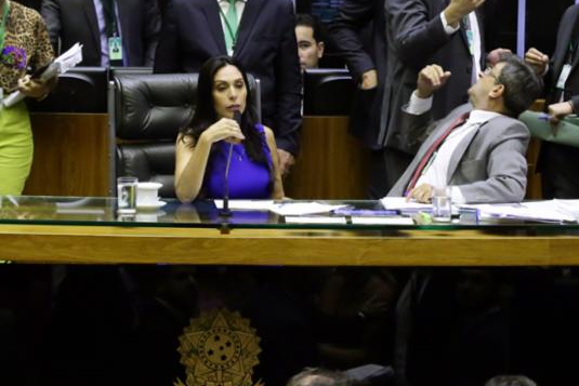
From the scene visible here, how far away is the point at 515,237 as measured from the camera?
425 inches

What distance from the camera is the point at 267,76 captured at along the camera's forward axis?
48.5 ft

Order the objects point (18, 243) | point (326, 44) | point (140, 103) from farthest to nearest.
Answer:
point (326, 44)
point (140, 103)
point (18, 243)

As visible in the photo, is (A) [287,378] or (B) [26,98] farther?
(B) [26,98]

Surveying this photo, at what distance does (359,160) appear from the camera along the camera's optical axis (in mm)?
15348

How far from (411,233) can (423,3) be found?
3362mm

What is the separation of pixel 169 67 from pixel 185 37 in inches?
6.4

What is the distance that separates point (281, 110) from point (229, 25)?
0.42m

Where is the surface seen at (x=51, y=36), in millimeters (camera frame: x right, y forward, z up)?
(-1083, 16065, 714)

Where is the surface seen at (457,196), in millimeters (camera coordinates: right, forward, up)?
(559, 11797, -11)

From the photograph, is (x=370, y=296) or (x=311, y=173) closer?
(x=370, y=296)

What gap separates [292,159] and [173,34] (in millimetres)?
726

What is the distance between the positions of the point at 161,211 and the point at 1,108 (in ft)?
9.35

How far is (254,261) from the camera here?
10.7 m

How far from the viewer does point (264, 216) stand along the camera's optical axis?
1113cm

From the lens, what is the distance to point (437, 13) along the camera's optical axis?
14.1m

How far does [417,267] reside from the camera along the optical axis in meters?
10.9

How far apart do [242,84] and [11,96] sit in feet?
6.24

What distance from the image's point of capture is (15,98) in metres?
14.0

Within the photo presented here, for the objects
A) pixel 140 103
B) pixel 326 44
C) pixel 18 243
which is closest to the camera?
pixel 18 243

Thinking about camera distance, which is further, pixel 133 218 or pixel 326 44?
pixel 326 44

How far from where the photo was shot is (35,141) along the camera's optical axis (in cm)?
1493

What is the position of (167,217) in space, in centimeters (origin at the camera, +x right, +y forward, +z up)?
(-38, 1100, -8)
